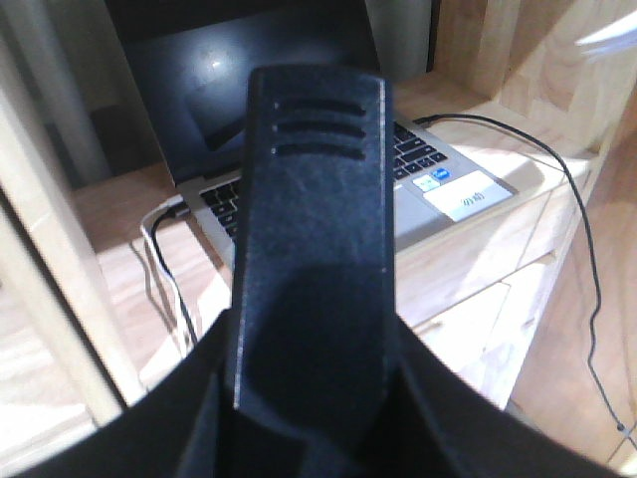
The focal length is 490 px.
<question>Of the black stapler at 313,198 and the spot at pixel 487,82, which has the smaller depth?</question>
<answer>Closer: the black stapler at 313,198</answer>
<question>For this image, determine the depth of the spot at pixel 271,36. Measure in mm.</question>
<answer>Approximately 590 millimeters.</answer>
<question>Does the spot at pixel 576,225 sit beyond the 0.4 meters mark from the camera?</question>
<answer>yep</answer>
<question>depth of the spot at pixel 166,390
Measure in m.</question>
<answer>0.079 meters from the camera.</answer>
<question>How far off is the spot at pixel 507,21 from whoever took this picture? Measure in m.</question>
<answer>The spot at pixel 507,21 sits about 0.642 meters away.</answer>
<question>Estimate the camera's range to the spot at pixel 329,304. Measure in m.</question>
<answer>The camera is 0.094 meters from the spot at pixel 329,304.</answer>
